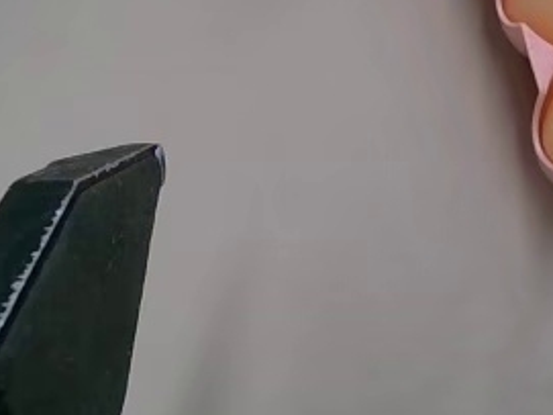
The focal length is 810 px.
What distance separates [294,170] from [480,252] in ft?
0.195

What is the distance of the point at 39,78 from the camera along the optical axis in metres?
0.230

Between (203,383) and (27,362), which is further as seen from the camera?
(203,383)

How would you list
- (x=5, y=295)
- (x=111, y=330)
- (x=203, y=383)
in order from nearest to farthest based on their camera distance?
1. (x=5, y=295)
2. (x=111, y=330)
3. (x=203, y=383)

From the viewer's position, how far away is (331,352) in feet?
0.707

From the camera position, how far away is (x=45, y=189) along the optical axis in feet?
0.248

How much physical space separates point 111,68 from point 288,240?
7.1 centimetres

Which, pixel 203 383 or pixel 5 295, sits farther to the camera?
pixel 203 383

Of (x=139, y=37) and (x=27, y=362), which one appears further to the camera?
(x=139, y=37)

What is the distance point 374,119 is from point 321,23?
0.036 metres

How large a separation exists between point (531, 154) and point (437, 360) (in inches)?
3.00

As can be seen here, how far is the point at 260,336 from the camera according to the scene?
0.701ft

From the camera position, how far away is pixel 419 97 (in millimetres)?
250

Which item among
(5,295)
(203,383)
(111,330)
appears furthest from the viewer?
(203,383)

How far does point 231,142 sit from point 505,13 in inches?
3.69

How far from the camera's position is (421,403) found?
0.215 meters

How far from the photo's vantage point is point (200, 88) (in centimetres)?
23.6

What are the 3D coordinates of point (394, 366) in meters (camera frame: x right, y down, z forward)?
(0.032, 0.042, 0.217)

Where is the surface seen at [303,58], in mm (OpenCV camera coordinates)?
(9, -46, 246)

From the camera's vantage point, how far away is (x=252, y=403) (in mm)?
207

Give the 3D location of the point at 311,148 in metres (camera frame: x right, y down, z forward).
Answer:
(0.011, -0.018, 0.236)

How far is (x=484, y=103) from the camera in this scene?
255 mm

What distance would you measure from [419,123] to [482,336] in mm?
67
